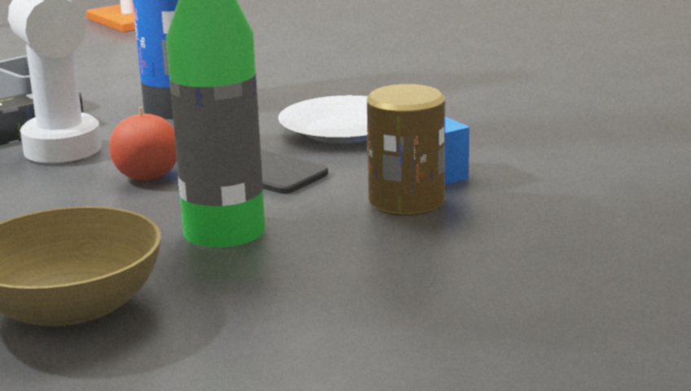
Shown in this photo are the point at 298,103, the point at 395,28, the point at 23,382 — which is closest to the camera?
the point at 23,382

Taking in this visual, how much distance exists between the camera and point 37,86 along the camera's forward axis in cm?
124.5

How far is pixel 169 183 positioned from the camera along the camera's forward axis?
119.7cm

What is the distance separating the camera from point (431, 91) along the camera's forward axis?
43.08 inches

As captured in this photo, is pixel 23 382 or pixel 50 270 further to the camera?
pixel 50 270

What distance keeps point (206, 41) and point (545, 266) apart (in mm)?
344

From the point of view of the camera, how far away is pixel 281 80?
5.042 feet

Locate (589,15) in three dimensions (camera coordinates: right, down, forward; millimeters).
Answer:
(383, -283, 1824)

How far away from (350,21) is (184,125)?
85.9 centimetres

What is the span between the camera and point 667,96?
4.663 ft

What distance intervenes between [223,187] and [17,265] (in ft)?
0.613

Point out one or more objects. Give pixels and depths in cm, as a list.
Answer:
- bowl (73, 259): 99.3 cm

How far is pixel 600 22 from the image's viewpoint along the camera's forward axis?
177.8 centimetres

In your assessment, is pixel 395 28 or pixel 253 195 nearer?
pixel 253 195

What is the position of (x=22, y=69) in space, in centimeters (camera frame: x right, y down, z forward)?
(-41.0, -16.0, 147.3)

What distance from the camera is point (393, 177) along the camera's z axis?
1083mm

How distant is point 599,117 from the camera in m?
1.354

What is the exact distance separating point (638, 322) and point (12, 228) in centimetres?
51.7
